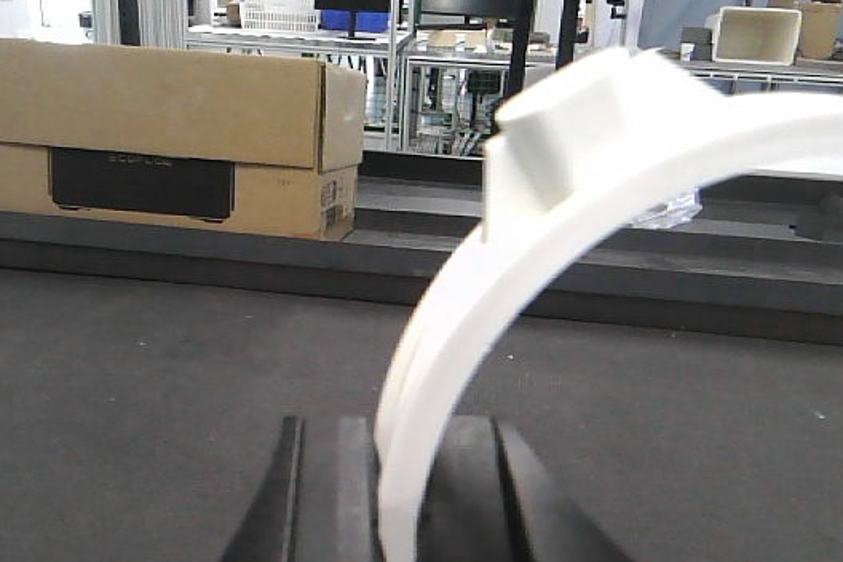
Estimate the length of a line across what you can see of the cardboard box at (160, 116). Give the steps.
Actual size ≈ 21.2 cm
Edges: (153, 223), (165, 49)
Apparent size = sqrt((165 - 153)^2 + (223 - 49)^2) = 174 px
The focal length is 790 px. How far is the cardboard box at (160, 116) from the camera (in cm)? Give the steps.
Distance = focal length * actual size / apparent size = 790 * 21.2 / 174 = 96.3 cm
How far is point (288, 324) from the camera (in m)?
0.90
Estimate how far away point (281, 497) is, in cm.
9.2
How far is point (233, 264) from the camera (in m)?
0.98
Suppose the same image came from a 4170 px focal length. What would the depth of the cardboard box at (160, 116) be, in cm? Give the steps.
Distance = focal length * actual size / apparent size = 4170 * 21.2 / 174 = 508.1 cm
